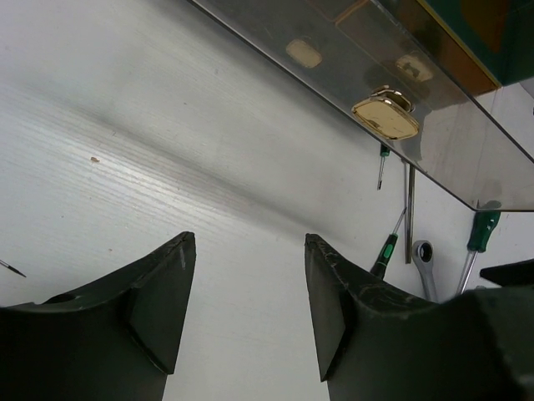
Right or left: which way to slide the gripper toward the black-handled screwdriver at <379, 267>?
right
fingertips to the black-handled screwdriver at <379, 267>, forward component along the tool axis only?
0.127 m
